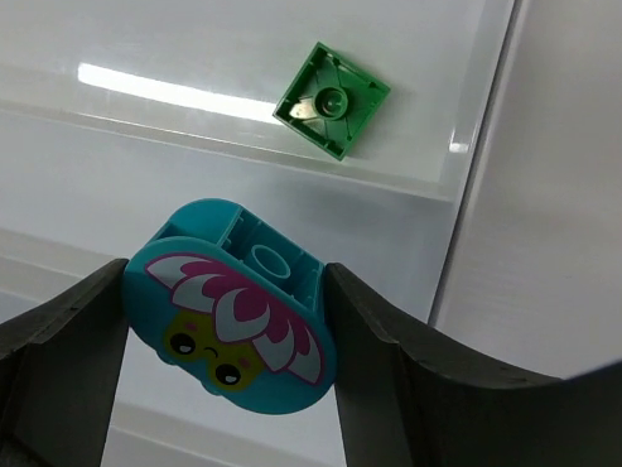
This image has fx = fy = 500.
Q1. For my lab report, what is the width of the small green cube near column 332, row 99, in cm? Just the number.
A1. 3.1

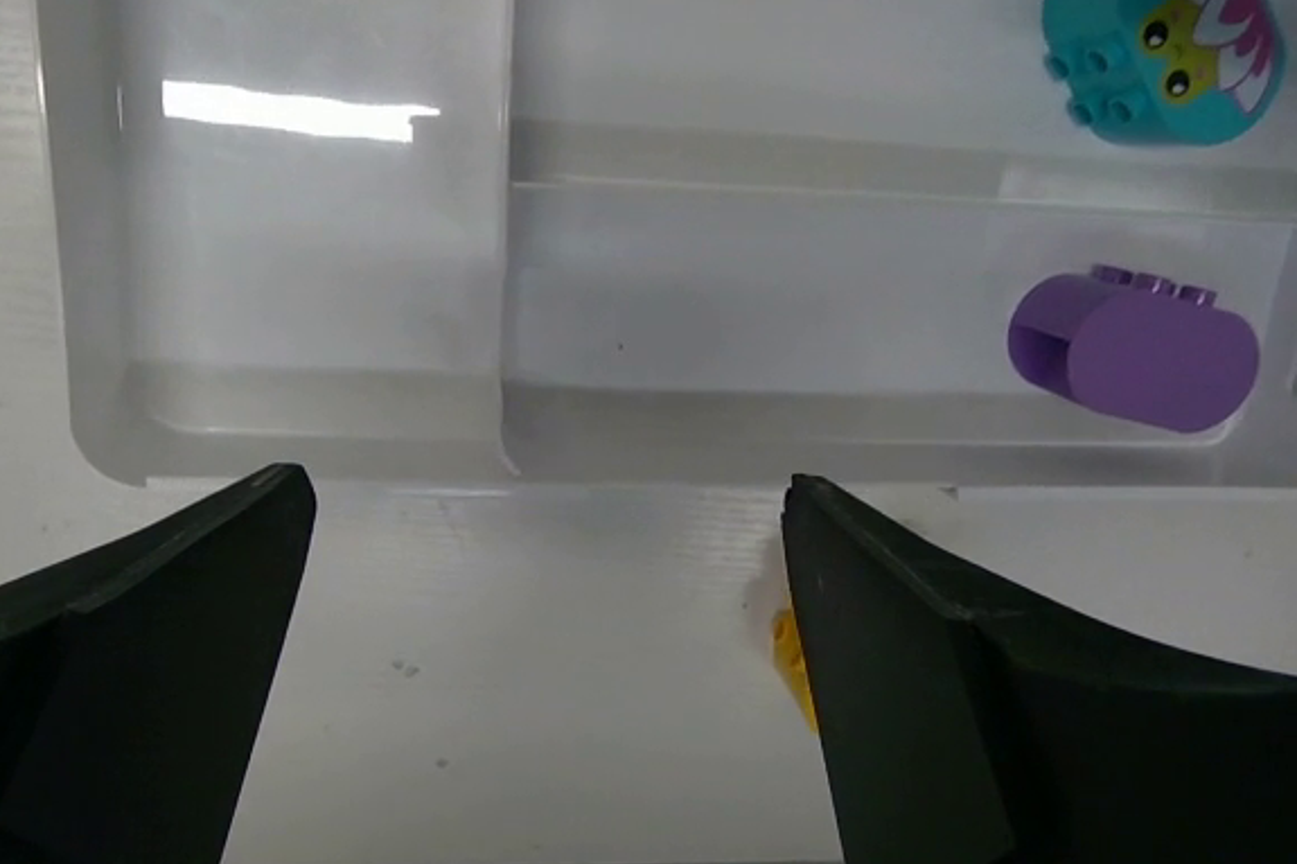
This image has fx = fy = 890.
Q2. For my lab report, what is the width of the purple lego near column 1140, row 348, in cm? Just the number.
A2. 4.2

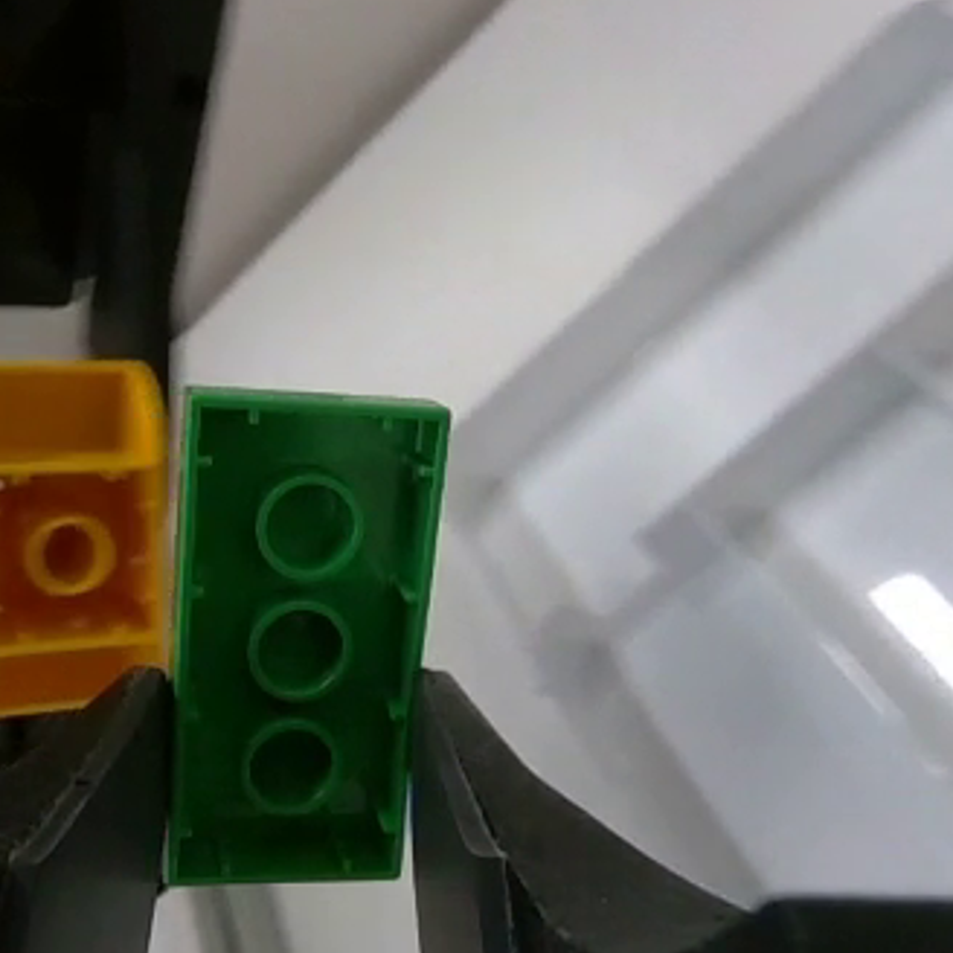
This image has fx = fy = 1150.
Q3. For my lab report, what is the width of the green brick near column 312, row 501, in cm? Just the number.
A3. 3.0

